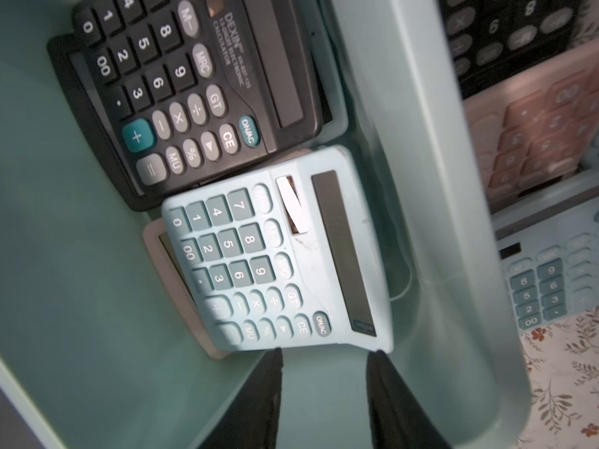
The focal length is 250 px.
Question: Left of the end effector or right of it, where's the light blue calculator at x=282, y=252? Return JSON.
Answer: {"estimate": "left"}

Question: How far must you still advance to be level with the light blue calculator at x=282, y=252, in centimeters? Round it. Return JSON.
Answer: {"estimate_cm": 8}

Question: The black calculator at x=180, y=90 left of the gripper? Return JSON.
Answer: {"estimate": true}

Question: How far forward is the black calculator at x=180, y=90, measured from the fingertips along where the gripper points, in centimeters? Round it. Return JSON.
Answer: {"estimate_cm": 11}

